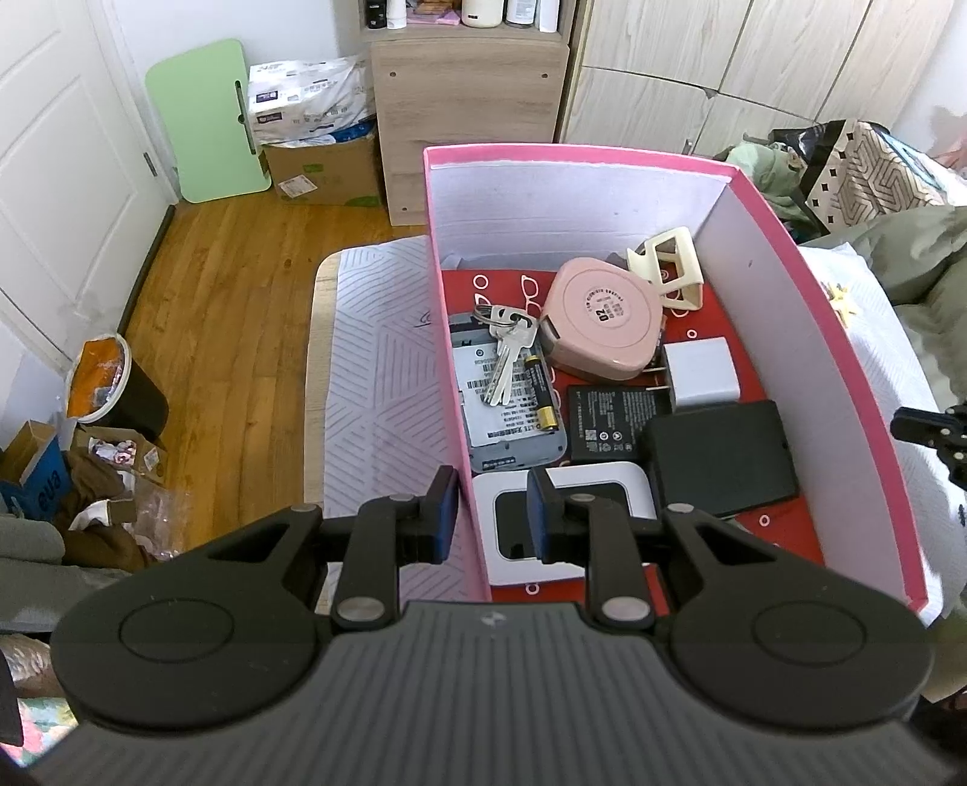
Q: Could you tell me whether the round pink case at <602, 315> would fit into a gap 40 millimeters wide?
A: No
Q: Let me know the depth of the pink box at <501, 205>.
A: 253 millimeters
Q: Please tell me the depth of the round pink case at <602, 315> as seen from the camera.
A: 262 millimeters
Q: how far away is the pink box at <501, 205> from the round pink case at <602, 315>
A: 88 millimeters
